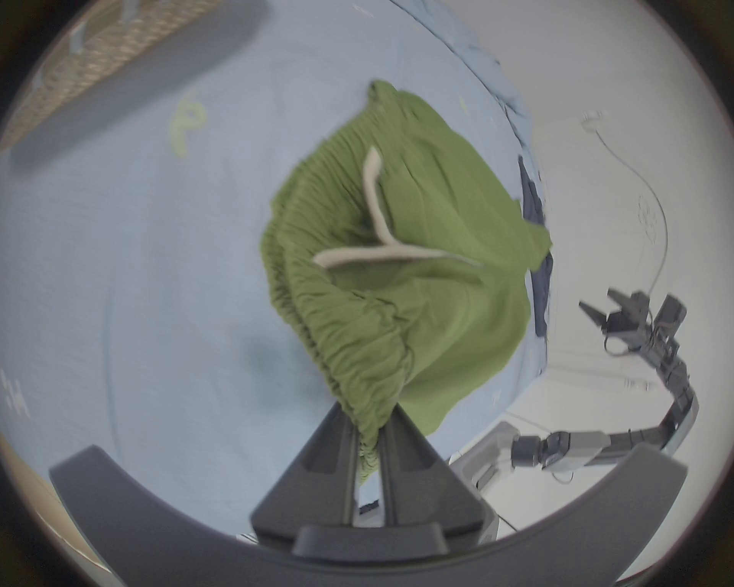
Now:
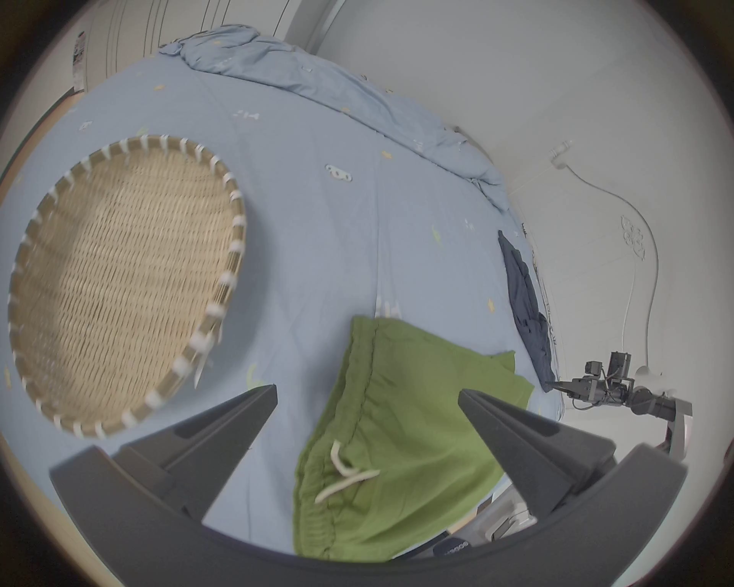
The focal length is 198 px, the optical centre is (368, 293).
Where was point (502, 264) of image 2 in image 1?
[519, 184]
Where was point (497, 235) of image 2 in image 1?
[518, 159]
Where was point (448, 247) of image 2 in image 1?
[472, 123]
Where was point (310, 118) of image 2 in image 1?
out of view
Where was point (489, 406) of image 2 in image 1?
on the gripper
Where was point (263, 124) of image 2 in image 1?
out of view
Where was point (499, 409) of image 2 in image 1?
on the gripper
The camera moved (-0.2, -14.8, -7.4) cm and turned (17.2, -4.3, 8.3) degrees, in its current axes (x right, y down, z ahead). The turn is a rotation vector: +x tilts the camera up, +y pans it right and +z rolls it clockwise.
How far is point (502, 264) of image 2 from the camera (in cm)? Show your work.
In image 1: (519, 184)
Lens distortion: too large to triangulate
Estimated depth ≈ 57.3 cm
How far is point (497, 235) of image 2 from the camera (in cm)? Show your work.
In image 1: (518, 159)
Lens distortion: too large to triangulate
Estimated depth ≈ 64.0 cm
